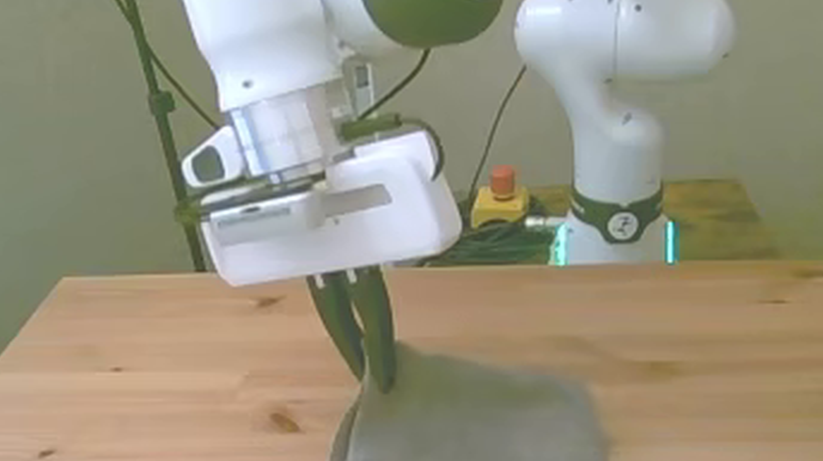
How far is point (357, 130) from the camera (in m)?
0.63
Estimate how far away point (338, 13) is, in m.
0.64
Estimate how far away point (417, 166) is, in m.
0.62
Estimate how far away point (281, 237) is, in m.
0.68
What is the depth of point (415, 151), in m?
0.62
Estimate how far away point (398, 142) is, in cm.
62.6
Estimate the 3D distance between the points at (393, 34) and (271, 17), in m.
0.08
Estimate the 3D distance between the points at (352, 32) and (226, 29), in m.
0.09
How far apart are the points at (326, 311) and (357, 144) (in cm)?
13.1
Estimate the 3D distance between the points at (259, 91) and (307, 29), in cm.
5.2
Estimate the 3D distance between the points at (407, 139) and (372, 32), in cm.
7.7
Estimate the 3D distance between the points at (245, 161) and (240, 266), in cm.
9.9
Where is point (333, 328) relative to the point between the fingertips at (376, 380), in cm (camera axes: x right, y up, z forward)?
-3.0, 4.0, -1.7
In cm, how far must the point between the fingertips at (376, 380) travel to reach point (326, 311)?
6.6
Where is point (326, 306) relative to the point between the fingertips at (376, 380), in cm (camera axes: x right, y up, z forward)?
-3.5, 5.6, -2.3
